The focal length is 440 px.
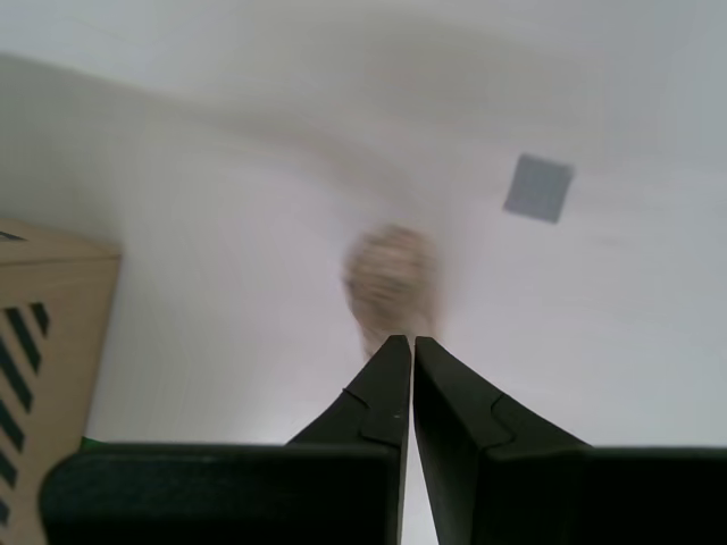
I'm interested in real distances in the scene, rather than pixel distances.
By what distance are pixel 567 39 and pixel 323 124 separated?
110 mm

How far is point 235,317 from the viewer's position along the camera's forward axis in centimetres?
20.5

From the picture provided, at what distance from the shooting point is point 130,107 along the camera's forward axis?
199 millimetres

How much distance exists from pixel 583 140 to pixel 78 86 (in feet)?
0.743

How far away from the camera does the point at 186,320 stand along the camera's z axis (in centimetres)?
20.7

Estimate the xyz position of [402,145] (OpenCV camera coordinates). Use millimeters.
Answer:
(14, -57, 195)

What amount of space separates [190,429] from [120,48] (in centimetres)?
17.8

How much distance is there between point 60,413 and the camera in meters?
0.189

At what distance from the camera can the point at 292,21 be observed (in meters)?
0.192

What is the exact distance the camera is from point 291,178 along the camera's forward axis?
19.9cm

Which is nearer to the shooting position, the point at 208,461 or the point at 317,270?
the point at 208,461

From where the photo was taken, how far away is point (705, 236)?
0.191 m

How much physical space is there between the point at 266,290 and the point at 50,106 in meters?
0.130

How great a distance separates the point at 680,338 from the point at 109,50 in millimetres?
286

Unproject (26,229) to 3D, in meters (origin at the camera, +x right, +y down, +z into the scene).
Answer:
(-0.149, -0.020, 0.189)

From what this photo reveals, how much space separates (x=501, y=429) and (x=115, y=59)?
22.5 cm

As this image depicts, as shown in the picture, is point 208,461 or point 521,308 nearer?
point 208,461

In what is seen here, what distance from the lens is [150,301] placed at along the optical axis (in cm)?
20.7

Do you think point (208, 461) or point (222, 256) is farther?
point (222, 256)

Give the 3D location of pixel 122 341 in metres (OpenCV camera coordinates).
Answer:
(-0.118, 0.031, 0.209)

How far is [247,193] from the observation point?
7.88 inches
